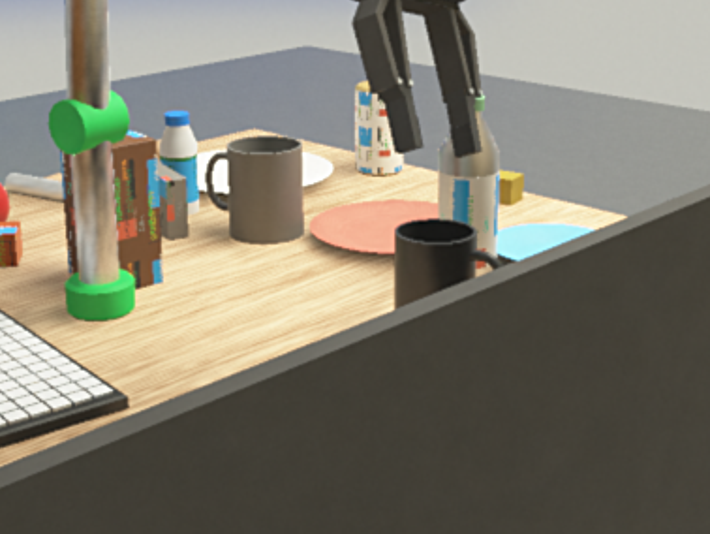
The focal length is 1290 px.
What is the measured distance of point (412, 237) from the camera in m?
1.264

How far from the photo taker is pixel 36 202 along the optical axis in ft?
5.456

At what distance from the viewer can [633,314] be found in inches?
43.32

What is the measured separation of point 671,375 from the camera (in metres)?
1.175

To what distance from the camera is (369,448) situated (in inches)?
34.59

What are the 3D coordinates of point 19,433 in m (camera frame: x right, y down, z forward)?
(-0.266, 0.132, 1.028)

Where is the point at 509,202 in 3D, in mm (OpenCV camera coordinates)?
(195, -82, 1635)

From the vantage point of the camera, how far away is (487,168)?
52.72 inches

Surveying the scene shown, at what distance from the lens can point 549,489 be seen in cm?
106.4

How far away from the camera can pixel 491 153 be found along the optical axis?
1339mm

